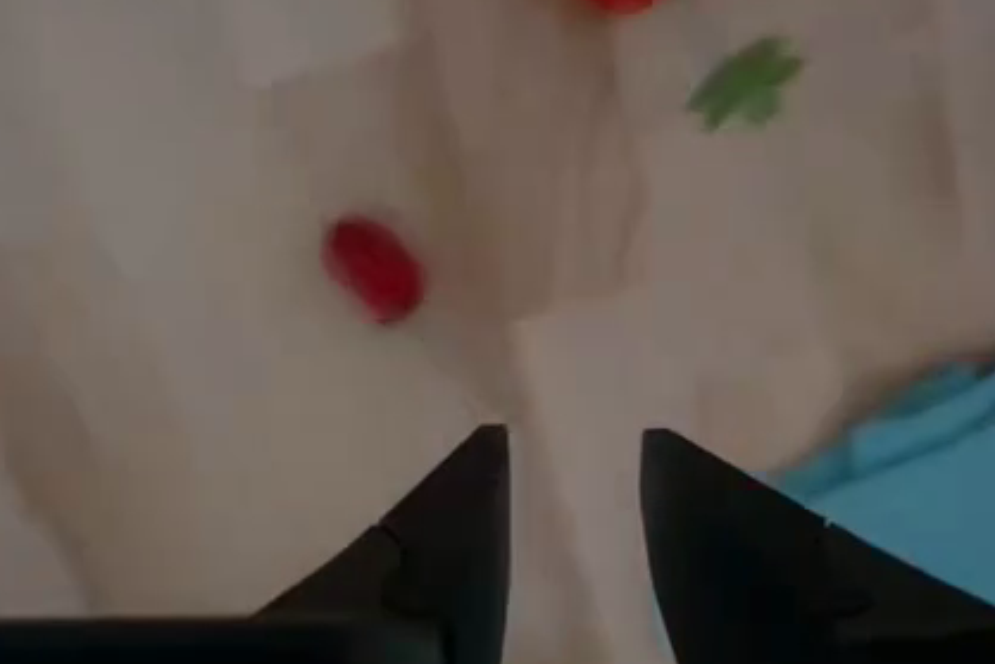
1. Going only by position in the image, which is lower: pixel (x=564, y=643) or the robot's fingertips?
pixel (x=564, y=643)
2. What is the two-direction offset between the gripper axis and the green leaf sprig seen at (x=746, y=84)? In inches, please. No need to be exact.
right: 2 inches / up: 2 inches
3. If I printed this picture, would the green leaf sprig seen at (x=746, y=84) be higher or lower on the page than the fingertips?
higher
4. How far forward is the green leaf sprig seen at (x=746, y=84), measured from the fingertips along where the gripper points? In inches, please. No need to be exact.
5 inches
